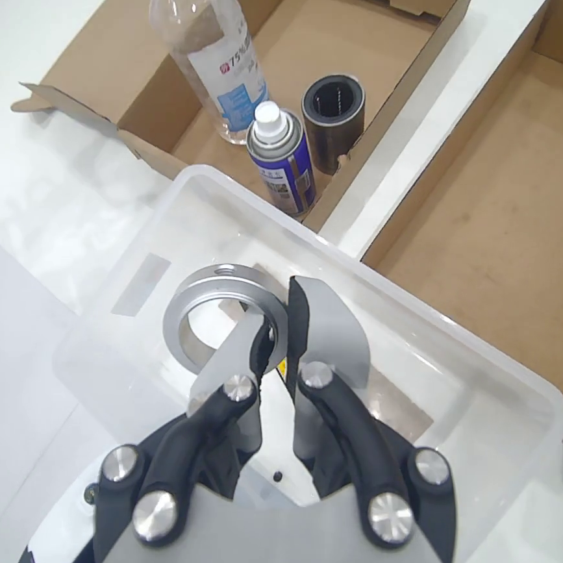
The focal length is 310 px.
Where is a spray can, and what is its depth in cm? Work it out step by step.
Pixel: (275, 142)
Edges: (257, 165), (309, 152)
Size in the image = sqrt((309 - 257)^2 + (165 - 152)^2) = 54 px
Physical size: about 4.1 cm
Depth = focal length * physical size / size in the image = 310 * 4.1 / 54 = 23.5 cm
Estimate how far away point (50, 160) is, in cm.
39.5
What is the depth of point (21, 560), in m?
0.725
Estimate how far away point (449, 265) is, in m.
0.275
